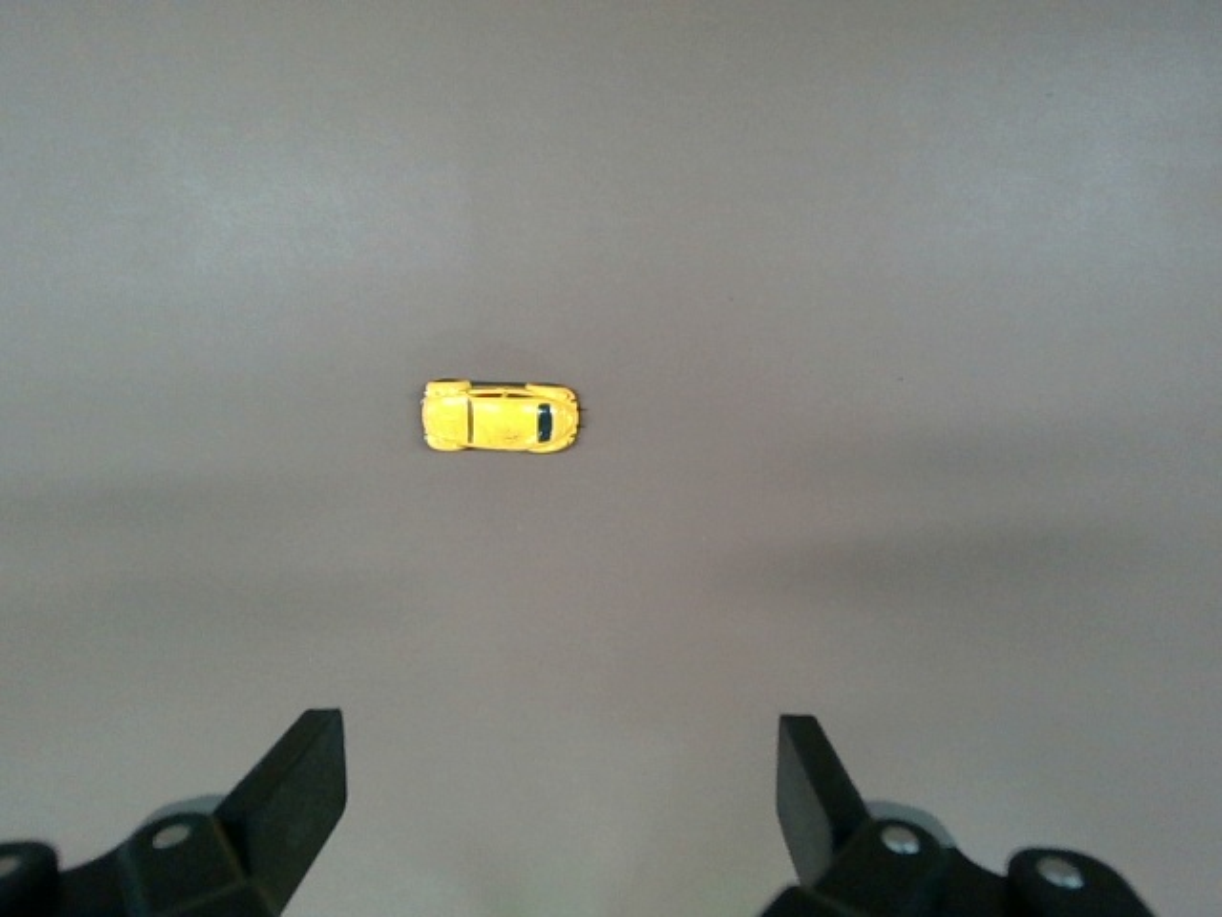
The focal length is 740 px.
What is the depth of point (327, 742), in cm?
14.1
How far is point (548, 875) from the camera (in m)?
0.608
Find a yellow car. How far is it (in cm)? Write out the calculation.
Pixel: (468, 415)
Opposite edges: (422, 414), (577, 417)
Size in pixels = sqrt((577 - 422)**2 + (417 - 414)**2) = 155 px
Real size ~ 10.3 cm
Depth = focal length * real size / size in pixels = 740 * 10.3 / 155 = 49.2 cm
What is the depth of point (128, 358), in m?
0.515
